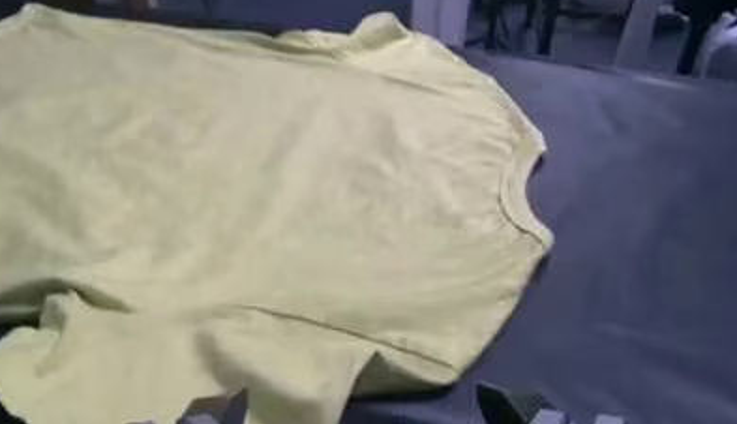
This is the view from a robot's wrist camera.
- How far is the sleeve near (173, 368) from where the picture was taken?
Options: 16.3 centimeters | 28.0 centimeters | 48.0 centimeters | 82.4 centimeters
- 28.0 centimeters
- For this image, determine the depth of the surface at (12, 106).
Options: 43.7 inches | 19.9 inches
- 19.9 inches
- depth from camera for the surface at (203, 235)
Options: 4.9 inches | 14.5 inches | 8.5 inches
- 14.5 inches
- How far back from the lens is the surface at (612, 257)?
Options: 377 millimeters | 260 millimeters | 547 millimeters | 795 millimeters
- 377 millimeters
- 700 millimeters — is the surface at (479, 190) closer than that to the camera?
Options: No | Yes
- Yes
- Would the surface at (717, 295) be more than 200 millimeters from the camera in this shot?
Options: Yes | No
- Yes
